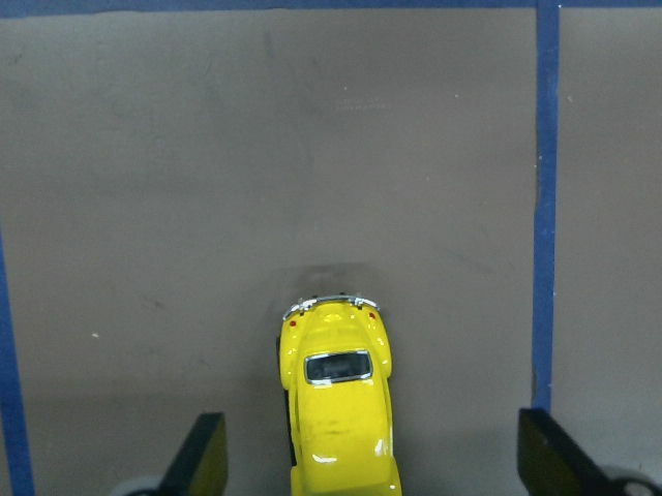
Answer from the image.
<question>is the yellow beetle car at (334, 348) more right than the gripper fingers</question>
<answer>no</answer>
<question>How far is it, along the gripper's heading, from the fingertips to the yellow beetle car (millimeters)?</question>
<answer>25 millimeters</answer>
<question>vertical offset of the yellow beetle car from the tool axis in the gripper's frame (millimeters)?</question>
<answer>up 17 millimeters</answer>
